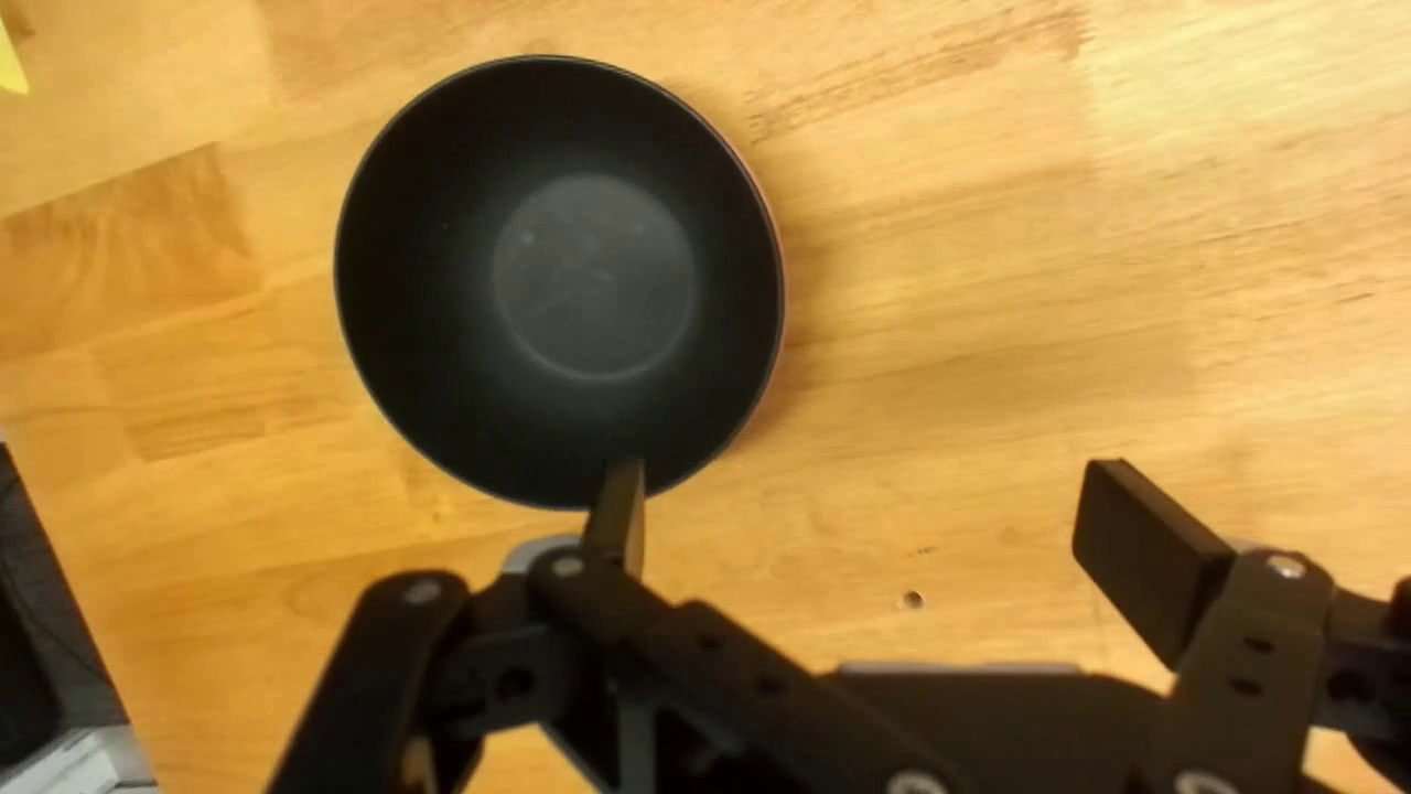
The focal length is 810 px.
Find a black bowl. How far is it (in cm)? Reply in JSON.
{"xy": [560, 274], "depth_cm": 38.4}
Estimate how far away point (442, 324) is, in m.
0.378
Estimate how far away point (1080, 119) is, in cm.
32.2
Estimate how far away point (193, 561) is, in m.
0.501
